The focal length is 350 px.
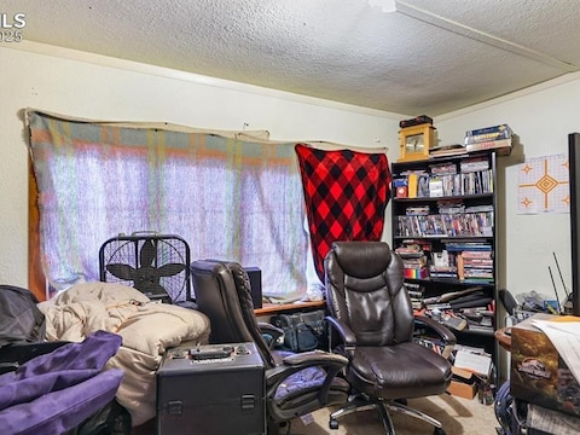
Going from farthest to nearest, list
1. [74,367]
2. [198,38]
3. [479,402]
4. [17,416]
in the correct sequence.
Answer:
[479,402], [198,38], [74,367], [17,416]

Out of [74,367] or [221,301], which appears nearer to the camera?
[74,367]

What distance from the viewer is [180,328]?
144 centimetres

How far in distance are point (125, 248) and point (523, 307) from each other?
8.66 feet

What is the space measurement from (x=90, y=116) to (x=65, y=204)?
1.89 ft

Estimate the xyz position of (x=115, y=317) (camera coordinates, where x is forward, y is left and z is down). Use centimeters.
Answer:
(147, 78, 44)

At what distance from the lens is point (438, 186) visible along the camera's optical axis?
9.73ft

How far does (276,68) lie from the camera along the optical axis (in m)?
2.32

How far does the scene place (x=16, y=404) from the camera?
32.1 inches

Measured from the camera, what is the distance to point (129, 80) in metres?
2.19

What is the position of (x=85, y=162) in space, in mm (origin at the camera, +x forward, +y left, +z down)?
(2047, 1278, -342)

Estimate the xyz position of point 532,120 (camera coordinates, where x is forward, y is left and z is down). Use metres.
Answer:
(2.71, -1.77, -0.72)

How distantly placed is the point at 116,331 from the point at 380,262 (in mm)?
1772

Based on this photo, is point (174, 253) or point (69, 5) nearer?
point (69, 5)

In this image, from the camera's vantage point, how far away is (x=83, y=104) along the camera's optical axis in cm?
206

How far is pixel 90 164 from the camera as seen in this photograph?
2.06 m

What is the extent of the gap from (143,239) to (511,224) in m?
2.71

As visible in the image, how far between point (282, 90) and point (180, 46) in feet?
3.09

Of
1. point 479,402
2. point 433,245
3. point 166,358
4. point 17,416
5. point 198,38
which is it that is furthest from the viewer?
point 433,245

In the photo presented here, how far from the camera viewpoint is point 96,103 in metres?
2.09

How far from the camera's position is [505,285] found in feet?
9.42

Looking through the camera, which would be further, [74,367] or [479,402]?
[479,402]

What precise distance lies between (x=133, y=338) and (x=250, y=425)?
21.9 inches
